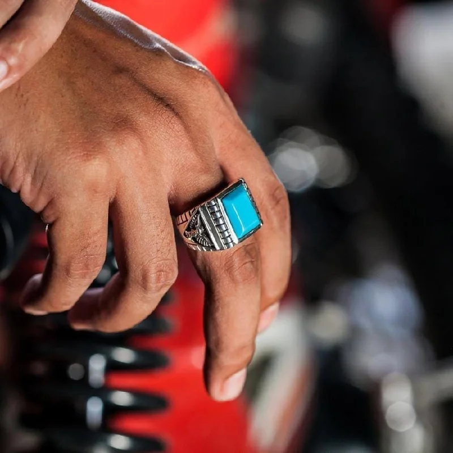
Query: Say which is nearer to the lens: the surface at (x=122, y=343) or the silver ring located at (x=221, y=219).
Result: the silver ring located at (x=221, y=219)
Query: For my depth test, please say which of the turquoise gemstone located at (x=240, y=212) and the surface at (x=174, y=368) is the farther object.
Result: the surface at (x=174, y=368)
Query: how far is it the silver ring located at (x=221, y=219) to the turquoise gemstone located at (x=240, y=212)
Result: about 0.007 m
Query: What is the depth value of the surface at (x=175, y=128)?
Result: about 0.315 m
Query: Length of the straight line joining the surface at (x=122, y=343) and the surface at (x=228, y=353)?
Result: about 0.061 m
Query: Range to the surface at (x=228, y=353)?
Result: about 0.339 m
